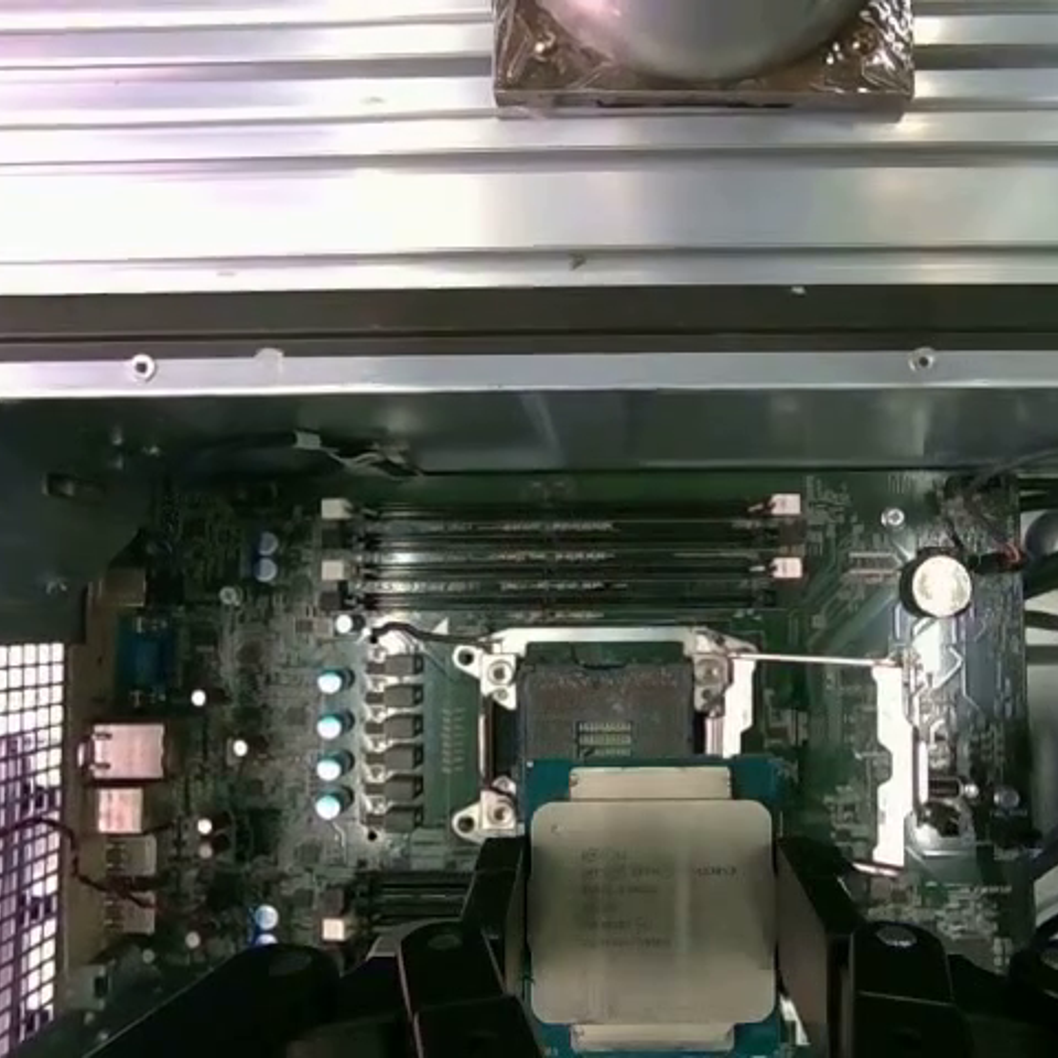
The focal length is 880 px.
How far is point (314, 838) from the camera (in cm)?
29.5
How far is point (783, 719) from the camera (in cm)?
29.5
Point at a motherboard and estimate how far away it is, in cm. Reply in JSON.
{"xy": [366, 662], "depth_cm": 29.9}
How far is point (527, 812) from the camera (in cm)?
15.3
